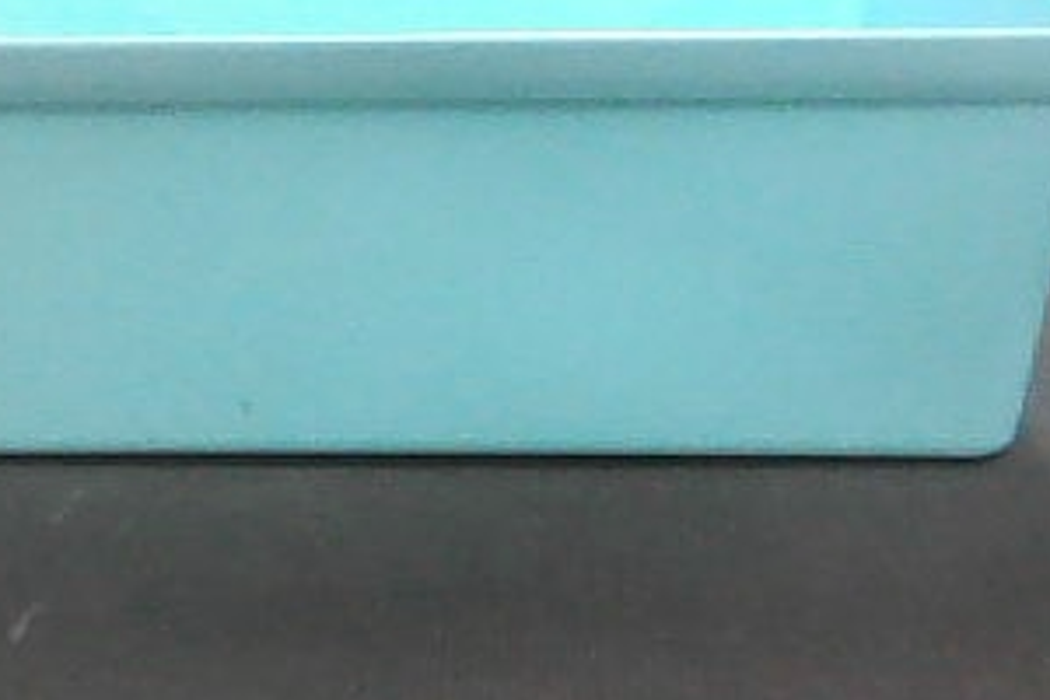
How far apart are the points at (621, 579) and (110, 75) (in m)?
0.15
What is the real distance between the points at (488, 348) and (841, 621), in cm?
9.8
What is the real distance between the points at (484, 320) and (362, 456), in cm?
4.4
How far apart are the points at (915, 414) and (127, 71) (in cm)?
18.6
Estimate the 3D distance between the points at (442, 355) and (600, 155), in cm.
5.8
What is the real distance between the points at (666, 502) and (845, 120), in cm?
9.1
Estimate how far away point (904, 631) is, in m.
0.33
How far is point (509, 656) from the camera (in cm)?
32.6
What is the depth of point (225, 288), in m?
0.38
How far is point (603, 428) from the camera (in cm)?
38.8
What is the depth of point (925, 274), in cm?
36.8
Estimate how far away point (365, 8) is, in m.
0.58
